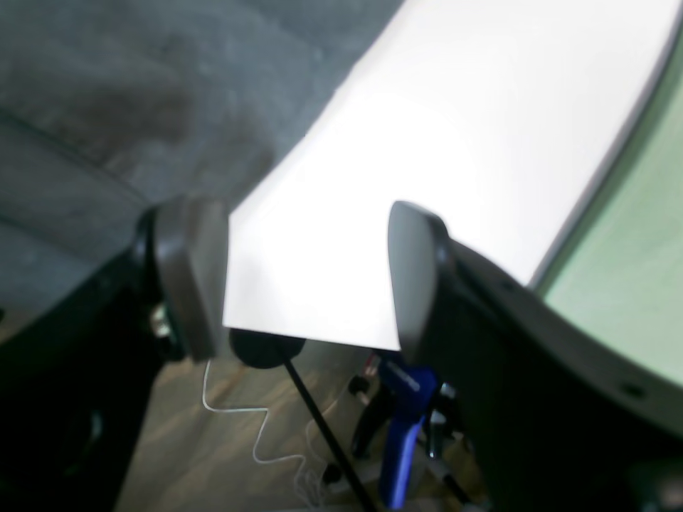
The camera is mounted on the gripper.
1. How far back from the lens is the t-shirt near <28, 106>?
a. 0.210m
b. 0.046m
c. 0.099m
c. 0.099m
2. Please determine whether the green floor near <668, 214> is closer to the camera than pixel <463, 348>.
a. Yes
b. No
b. No
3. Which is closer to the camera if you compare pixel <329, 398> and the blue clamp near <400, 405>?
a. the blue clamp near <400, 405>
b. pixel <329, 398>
a. the blue clamp near <400, 405>
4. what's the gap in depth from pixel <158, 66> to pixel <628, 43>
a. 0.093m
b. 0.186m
a. 0.093m
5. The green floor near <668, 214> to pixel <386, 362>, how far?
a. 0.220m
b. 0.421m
a. 0.220m
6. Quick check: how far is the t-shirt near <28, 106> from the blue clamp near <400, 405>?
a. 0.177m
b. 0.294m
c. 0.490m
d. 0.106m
b. 0.294m
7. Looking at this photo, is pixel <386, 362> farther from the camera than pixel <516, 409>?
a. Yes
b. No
a. Yes
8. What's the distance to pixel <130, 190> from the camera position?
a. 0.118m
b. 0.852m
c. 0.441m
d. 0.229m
a. 0.118m
